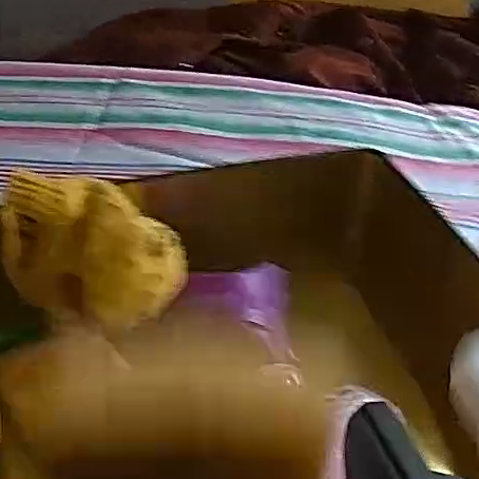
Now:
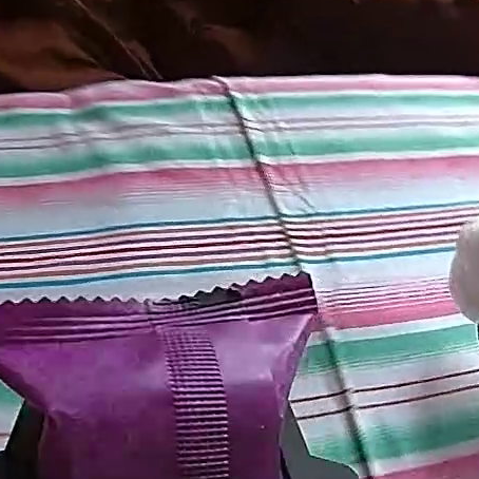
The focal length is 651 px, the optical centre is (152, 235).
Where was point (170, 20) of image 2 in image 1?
[442, 75]
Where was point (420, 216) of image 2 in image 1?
out of view
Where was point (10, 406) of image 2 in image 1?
hidden
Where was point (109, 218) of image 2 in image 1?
out of view
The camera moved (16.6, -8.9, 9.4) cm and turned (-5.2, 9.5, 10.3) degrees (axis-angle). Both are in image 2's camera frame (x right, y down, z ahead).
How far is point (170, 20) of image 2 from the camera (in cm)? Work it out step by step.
In image 1: (442, 75)
Lens distortion: too large to triangulate
Estimated depth: about 66.2 cm
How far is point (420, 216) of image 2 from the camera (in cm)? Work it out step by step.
In image 1: out of view, so can't triangulate
Estimated depth: about 32.8 cm
